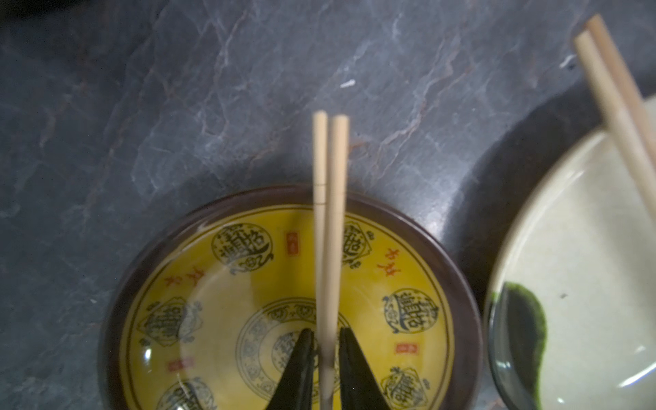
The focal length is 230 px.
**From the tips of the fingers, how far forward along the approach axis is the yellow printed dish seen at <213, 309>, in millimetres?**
Still 5 mm.

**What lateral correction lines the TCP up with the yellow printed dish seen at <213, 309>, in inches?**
It comes to 1.9 in left.

